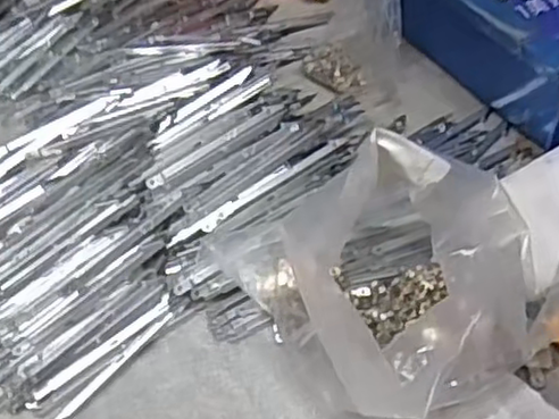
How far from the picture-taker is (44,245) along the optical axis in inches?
14.89

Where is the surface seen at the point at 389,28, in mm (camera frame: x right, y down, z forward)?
(63, -104, 466)

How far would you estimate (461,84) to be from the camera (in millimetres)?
498

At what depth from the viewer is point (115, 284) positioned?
38.2cm

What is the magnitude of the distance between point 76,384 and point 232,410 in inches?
2.99

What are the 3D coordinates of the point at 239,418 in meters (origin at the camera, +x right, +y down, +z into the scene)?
(-0.019, 0.096, 0.348)

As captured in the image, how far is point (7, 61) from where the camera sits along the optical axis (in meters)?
0.499

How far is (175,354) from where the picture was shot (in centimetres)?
37.4

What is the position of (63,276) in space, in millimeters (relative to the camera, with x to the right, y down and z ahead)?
(-106, 33, 374)

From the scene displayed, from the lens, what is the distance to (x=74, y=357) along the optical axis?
0.363 meters

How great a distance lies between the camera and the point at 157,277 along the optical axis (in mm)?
390

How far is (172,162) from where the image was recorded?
0.414m

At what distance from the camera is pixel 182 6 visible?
1.756 ft
